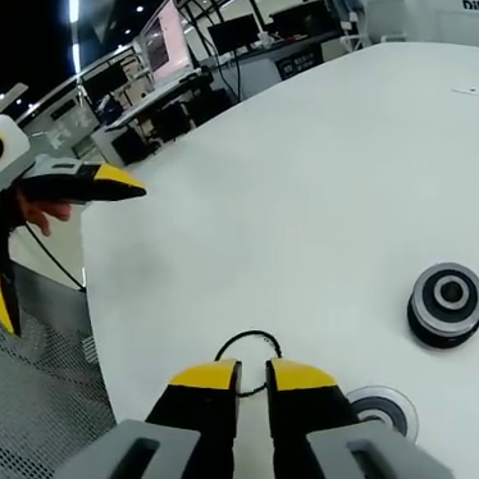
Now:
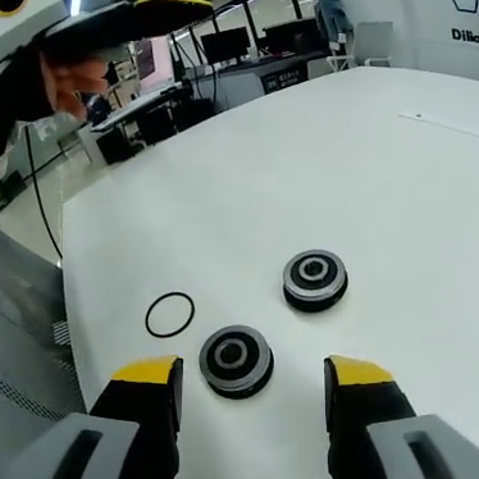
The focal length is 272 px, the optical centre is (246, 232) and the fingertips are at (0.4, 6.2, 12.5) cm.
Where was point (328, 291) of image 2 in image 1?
[472, 321]
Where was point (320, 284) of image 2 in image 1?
[460, 315]
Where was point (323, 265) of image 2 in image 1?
[462, 288]
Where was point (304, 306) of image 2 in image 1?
[436, 342]
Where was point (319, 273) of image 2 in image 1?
[459, 299]
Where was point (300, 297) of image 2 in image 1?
[438, 334]
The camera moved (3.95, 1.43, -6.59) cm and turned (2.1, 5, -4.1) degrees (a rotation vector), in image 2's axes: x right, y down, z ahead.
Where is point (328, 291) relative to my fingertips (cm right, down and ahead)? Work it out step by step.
Match in image 1: (472, 321)
Lens distortion: too large to triangulate
Estimated depth ≈ 15.8 cm
Right of the camera ≈ 5.0 cm
Down from the camera ≈ 3.6 cm
Offset = (right, down, depth) − fingertips = (5.0, 3.6, 15.8) − (0.4, 6.2, 12.5) = (4.6, -2.6, 3.3) cm
Between the fingers? no
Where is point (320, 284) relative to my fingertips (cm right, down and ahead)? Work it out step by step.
Match in image 1: (460, 315)
Lens distortion: too large to triangulate
Estimated depth ≈ 16.3 cm
Right of the camera ≈ 4.7 cm
Down from the camera ≈ 3.3 cm
Offset = (right, down, depth) − fingertips = (4.7, 3.3, 16.3) − (0.4, 6.2, 12.5) = (4.3, -2.9, 3.8) cm
Between the fingers? no
